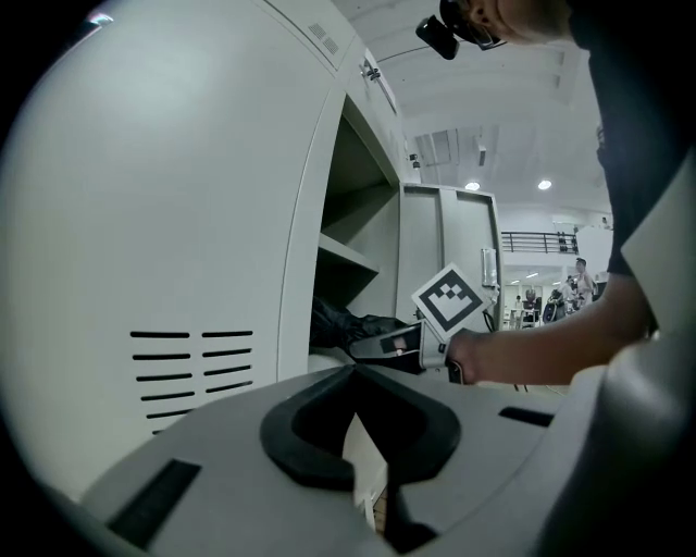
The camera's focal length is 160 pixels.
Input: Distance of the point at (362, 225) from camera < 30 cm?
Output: No.
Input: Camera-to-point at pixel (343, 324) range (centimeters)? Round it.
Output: 25
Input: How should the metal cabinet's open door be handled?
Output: Hold it by its edge and swing it slowly, keeping it clear of the person's arm.
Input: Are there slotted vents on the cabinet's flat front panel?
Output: Yes, there are.
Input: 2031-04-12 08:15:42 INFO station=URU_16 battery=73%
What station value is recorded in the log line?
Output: The station is recorded as URU_16.
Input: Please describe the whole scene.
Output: A fisheye view shows a pale metal cabinet standing open, with a person in a dark top reaching an arm toward it. A black-and-white square marker is attached near the person's hand, and dark gripper parts fill the bottom of the view. Behind is a bright indoor space with ceiling lights, a railed upper level and other people.
